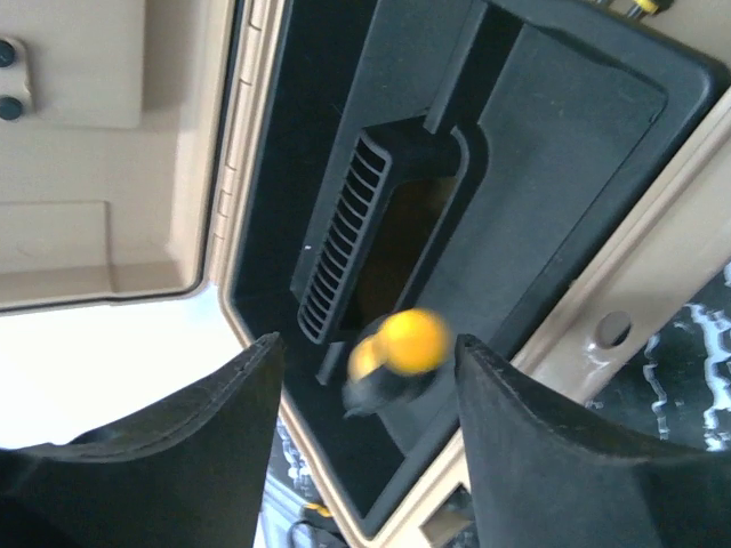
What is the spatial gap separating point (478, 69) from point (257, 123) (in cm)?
14.3

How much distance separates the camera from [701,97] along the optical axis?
0.12 meters

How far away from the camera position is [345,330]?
0.931ft

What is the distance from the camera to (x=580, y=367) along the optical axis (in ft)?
0.51

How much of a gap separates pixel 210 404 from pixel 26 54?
0.25 meters

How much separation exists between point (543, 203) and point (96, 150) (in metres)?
0.27

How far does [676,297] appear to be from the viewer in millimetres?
131

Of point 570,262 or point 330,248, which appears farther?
point 330,248

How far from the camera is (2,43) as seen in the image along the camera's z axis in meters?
0.24

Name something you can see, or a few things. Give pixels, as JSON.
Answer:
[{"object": "screwdriver", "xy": [398, 349]}]

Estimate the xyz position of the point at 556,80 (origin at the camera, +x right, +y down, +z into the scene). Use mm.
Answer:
(76, -76, 194)

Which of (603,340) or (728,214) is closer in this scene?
(728,214)

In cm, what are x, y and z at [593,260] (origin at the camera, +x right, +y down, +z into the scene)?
(6.9, -0.4, 14.7)

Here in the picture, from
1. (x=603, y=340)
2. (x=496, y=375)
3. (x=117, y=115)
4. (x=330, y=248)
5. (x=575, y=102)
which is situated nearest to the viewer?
(x=496, y=375)

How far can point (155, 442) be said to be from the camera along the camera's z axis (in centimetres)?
7.0

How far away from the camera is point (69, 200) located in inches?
13.04

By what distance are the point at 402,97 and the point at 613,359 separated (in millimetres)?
175

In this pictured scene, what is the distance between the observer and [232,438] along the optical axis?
0.309ft
